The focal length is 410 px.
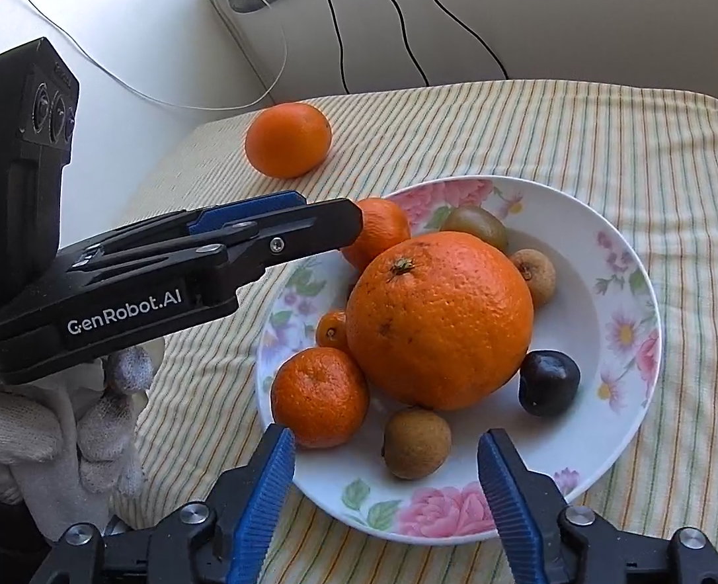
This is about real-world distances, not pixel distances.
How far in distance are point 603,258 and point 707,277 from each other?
0.235ft

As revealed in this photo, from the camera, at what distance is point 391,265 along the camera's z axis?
0.15m

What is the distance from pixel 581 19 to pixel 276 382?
48.3 centimetres

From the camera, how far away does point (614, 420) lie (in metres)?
0.12

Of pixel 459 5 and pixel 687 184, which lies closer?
pixel 687 184

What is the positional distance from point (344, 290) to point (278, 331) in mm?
42

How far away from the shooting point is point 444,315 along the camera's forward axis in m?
0.13

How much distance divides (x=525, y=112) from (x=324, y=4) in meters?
0.35

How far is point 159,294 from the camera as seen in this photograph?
0.338 ft

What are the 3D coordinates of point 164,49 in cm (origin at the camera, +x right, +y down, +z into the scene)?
(-29.6, -37.3, 48.7)

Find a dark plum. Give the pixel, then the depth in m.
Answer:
(549, 382), 0.134 m

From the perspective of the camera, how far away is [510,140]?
26.7 centimetres

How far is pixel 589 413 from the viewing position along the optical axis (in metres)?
0.13

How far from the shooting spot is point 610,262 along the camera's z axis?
15.4 cm

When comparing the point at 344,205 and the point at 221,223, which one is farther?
the point at 221,223

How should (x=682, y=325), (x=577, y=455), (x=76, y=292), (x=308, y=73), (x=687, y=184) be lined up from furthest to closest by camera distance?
(x=308, y=73), (x=687, y=184), (x=682, y=325), (x=577, y=455), (x=76, y=292)

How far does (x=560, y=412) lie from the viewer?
0.14 meters

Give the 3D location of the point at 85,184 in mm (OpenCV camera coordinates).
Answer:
(-365, -152, 442)

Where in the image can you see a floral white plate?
[625,391]
